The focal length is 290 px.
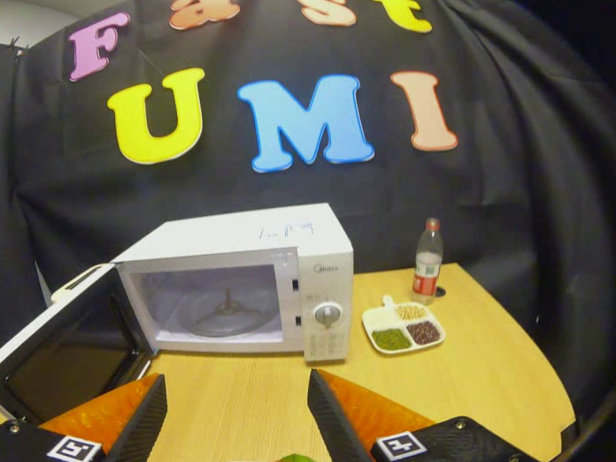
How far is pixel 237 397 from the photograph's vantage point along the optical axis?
0.383 m

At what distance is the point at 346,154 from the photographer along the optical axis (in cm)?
77.3

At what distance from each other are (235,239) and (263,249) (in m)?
0.095

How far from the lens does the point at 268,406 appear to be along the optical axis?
0.366 meters

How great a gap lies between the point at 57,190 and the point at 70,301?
2.403ft

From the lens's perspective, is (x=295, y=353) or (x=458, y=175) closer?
(x=295, y=353)

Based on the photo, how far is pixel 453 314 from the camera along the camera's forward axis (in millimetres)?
592

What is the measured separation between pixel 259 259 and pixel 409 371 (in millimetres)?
353

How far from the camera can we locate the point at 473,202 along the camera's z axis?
2.693 ft

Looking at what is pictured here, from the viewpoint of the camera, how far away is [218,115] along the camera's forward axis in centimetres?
71.2

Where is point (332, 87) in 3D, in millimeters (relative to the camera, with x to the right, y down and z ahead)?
(97, -467, 725)

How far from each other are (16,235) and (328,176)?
1.159m

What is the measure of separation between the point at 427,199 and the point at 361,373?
599mm

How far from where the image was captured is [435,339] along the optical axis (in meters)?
0.498

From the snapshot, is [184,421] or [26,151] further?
[26,151]

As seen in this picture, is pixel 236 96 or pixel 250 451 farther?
pixel 236 96

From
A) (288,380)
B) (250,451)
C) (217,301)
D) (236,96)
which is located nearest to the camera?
(250,451)

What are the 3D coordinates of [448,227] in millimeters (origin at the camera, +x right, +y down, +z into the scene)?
(456, -22, 836)

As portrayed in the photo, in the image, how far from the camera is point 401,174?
0.796m

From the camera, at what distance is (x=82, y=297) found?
0.307 metres

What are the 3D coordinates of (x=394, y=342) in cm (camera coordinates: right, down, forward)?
(18.3, 23.7, 50.5)

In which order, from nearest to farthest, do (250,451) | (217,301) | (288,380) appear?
(250,451) → (288,380) → (217,301)

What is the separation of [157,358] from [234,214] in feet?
1.513
